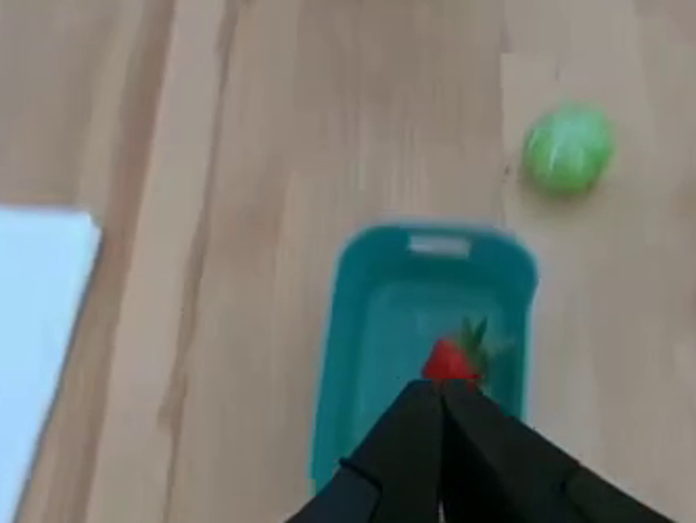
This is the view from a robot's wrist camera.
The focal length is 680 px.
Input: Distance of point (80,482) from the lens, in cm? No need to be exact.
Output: 38cm.
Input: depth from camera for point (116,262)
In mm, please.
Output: 432mm.
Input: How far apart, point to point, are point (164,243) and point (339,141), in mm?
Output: 131mm.
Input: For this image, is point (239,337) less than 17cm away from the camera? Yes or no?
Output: No.
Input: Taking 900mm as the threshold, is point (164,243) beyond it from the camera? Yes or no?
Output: No.
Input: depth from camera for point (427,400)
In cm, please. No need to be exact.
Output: 9cm.
